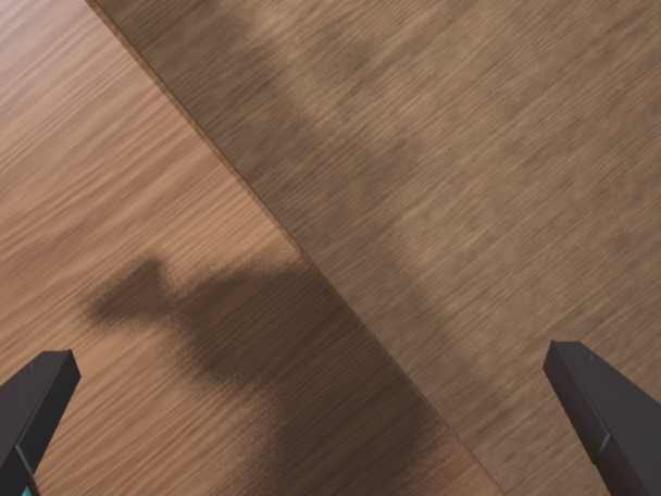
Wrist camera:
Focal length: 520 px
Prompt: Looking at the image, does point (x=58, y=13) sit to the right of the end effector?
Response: Nope.

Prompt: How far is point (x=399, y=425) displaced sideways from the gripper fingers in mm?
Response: right 48

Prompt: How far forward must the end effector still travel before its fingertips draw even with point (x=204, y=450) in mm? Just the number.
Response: 67

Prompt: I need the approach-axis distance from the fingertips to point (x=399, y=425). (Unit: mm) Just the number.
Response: 98

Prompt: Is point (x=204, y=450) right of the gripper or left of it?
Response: left

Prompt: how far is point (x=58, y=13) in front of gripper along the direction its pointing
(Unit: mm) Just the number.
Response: 78

